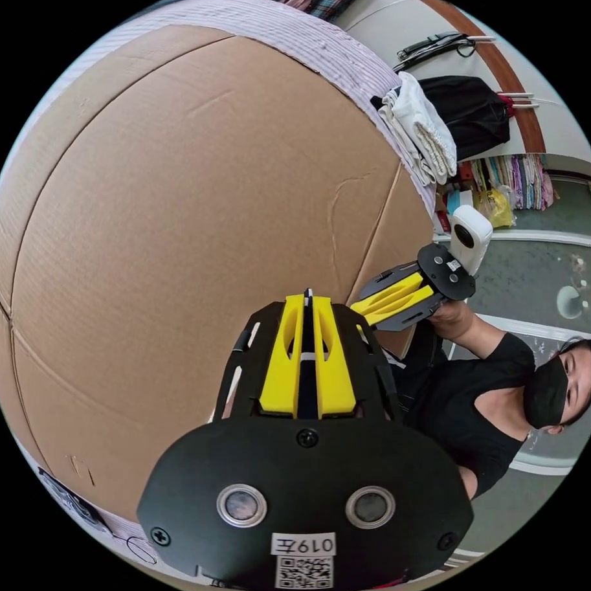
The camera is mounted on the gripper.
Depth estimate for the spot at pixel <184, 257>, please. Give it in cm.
Maybe 23.2 cm.
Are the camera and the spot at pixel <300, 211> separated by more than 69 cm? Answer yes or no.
No.
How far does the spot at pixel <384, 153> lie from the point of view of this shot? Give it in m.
Somewhere near 0.417 m.
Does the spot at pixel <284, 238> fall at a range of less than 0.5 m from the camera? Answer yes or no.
Yes.
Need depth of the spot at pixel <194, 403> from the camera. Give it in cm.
Looks like 24.9 cm.
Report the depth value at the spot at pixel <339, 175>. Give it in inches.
Looks like 13.5 in.
